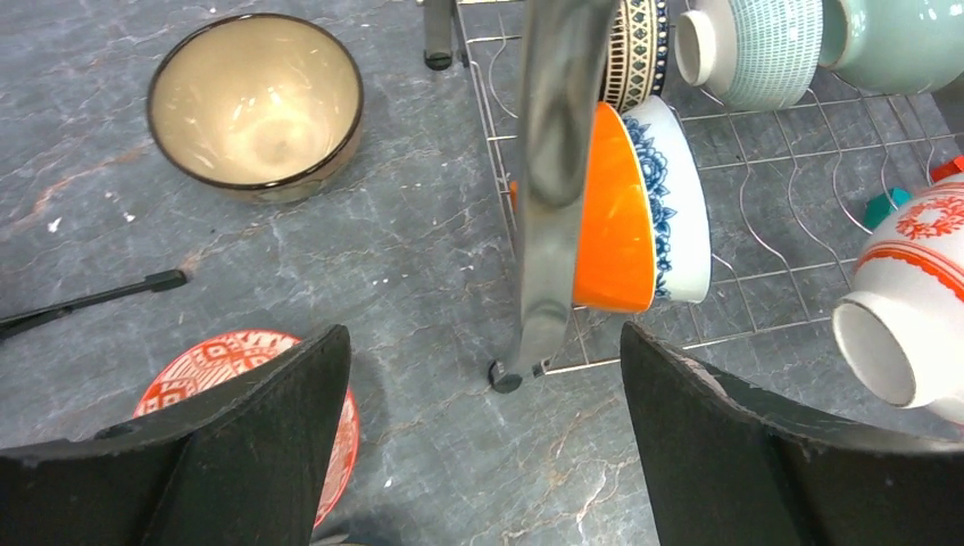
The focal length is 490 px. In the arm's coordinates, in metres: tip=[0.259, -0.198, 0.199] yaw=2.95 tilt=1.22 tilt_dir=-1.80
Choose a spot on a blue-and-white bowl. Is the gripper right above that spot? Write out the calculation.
Blue-and-white bowl: at (682, 205)
Going straight down, the gripper lands at: (459, 397)
Offset right in the picture ≈ 0.097 m
Offset up in the picture ≈ 0.074 m
Picture right, in the arm's axes = (cos(yaw), sin(yaw)) = (cos(2.95), sin(2.95)) = (-0.982, 0.190)
Picture up, in the arm's axes = (-sin(yaw), cos(yaw)) = (-0.190, -0.982)
Move = offset right · picture right + offset up · picture up = 0.097 · (-0.982, 0.190) + 0.074 · (-0.190, -0.982) = (-0.109, -0.054) m
New position = tip + move = (0.259, -0.198) + (-0.109, -0.054) = (0.150, -0.252) m
Length of the move = √((-0.109)² + (-0.054)²) = 0.122 m
Lined up (within 0.02 m)? 0.122 ≥ 0.02, so no
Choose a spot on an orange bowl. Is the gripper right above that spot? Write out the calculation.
Orange bowl: at (614, 228)
Going straight down, the gripper lands at: (459, 397)
Offset right in the picture ≈ 0.065 m
Offset up in the picture ≈ 0.064 m
Picture right, in the arm's axes = (cos(yaw), sin(yaw)) = (cos(2.95), sin(2.95)) = (-0.982, 0.190)
Picture up, in the arm's axes = (-sin(yaw), cos(yaw)) = (-0.190, -0.982)
Move = offset right · picture right + offset up · picture up = 0.065 · (-0.982, 0.190) + 0.064 · (-0.190, -0.982) = (-0.076, -0.050) m
New position = tip + move = (0.259, -0.198) + (-0.076, -0.050) = (0.183, -0.248) m
Length of the move = √((-0.076)² + (-0.050)²) = 0.091 m
Lined up (within 0.02 m)? 0.091 ≥ 0.02, so no
